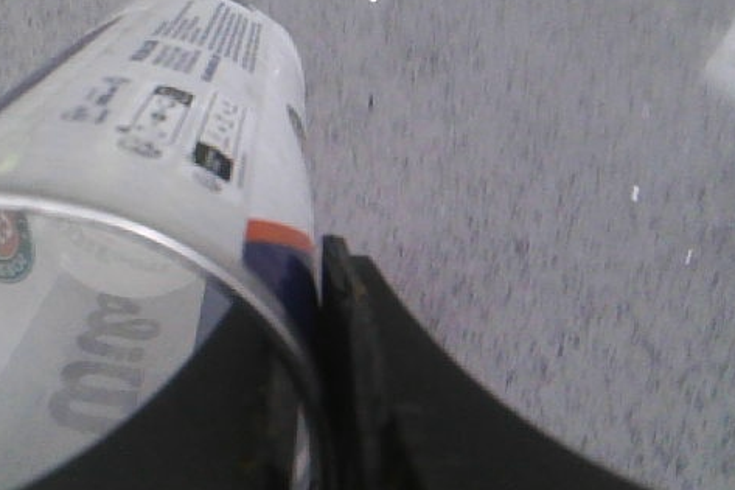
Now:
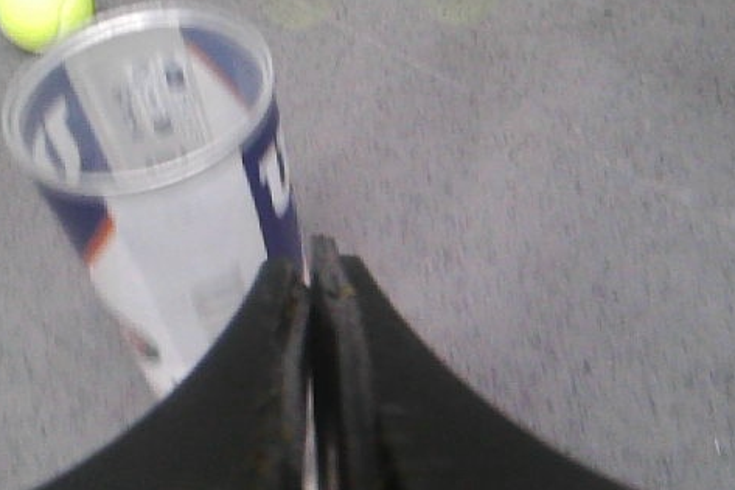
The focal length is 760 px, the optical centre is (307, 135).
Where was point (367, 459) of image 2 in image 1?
on the gripper
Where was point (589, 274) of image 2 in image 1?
[586, 93]
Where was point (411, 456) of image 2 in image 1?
on the gripper
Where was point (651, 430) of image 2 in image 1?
[641, 252]
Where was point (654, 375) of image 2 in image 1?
[646, 199]
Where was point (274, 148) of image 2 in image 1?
moved
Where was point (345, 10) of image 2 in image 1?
out of view
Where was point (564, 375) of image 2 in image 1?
[561, 197]
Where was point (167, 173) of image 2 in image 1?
moved
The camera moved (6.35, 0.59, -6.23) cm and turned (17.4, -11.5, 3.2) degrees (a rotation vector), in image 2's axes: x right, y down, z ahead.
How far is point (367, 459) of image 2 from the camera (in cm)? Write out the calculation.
Same point in image 1: it moves with the camera, so can't triangulate
Depth ≈ 7.6 cm
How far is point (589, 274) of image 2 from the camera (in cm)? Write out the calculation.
Same point in image 1: (586, 93)
Lens distortion: small
Without the rotation = (586, 93) rotated by (-17.4, 11.5, -3.2) degrees = (792, 314)
Shift in x = 792 - 589 = 203 px
Pixels from centre = 792 - 307 = 485 px
Depth = (focal length * move right - pixels from centre * move ahead) / shift = (760 * 6.35 - 485 * (-6.23)) / 203 = (4826 - (-3021.55)) / 203 = 7847.55 / 203 = 38.7 cm
